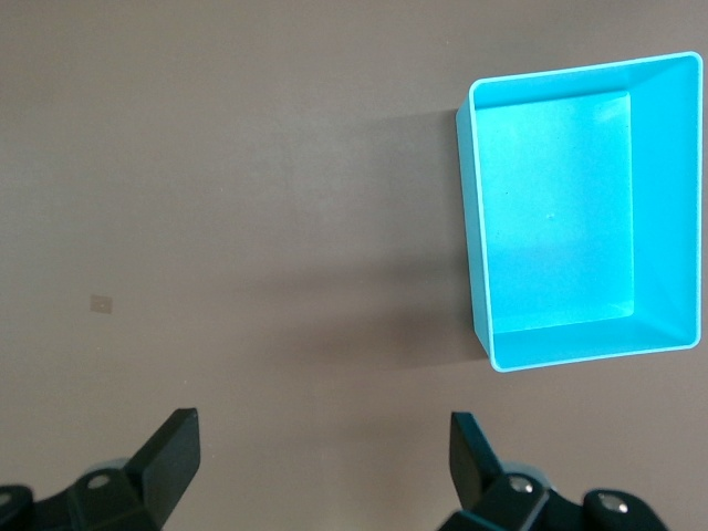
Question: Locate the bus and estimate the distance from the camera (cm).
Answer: Not in view.

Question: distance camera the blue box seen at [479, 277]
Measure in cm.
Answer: Around 51.5 cm.

